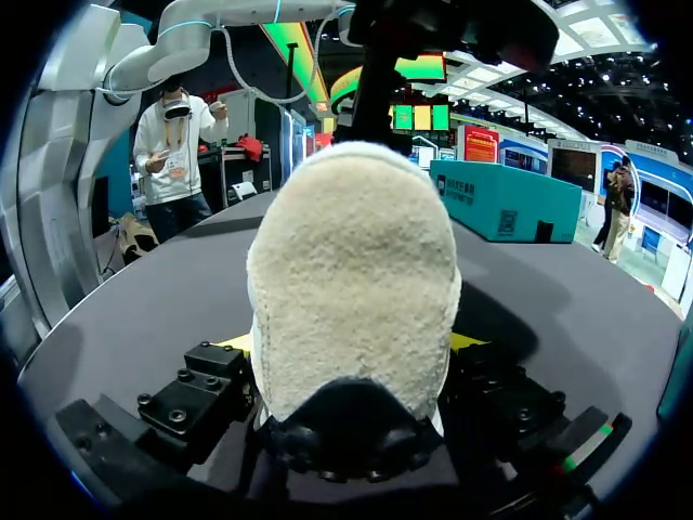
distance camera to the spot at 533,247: 33.5 cm
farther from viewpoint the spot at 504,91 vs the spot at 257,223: the spot at 504,91
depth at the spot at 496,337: 14.8 cm
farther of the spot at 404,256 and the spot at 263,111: the spot at 263,111
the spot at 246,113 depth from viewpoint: 388.8 cm
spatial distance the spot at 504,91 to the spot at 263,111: 644.3 cm
